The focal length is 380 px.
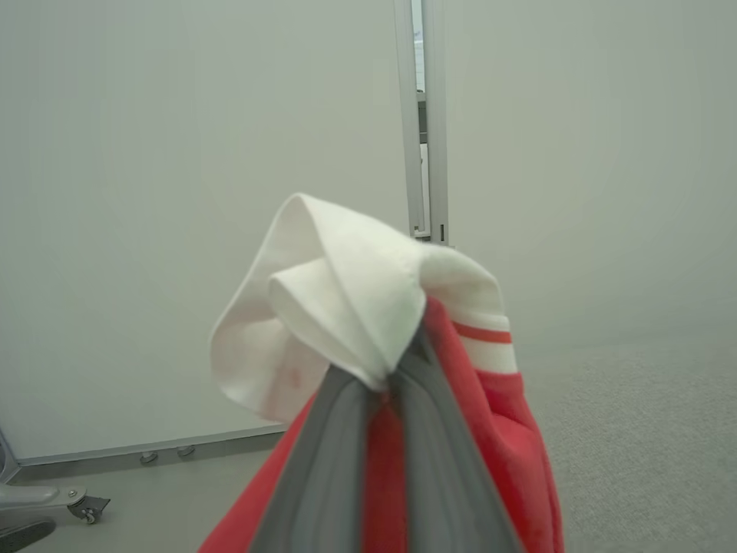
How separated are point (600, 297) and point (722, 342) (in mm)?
392

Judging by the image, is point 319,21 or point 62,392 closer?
point 319,21

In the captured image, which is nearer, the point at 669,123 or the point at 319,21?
the point at 319,21

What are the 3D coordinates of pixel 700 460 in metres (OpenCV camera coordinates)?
(0.280, 0.155, 0.302)

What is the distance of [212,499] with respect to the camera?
0.773 meters

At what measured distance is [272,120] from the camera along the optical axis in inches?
27.16

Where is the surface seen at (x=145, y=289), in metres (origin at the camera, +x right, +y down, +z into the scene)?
(-0.445, 0.027, 0.748)

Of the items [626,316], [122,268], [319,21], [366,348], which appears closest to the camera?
[366,348]

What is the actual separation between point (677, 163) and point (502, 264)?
436mm

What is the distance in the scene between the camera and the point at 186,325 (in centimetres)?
77.7

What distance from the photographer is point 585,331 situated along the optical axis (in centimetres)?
87.5

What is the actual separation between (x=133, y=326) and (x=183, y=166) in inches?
13.50

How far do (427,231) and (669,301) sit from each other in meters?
0.623

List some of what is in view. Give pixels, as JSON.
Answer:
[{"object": "garment", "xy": [342, 299]}]

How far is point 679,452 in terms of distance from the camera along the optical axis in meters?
0.315

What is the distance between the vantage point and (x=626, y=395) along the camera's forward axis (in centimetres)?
39.9

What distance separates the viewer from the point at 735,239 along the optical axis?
2.777 ft

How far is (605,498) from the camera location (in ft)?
0.961
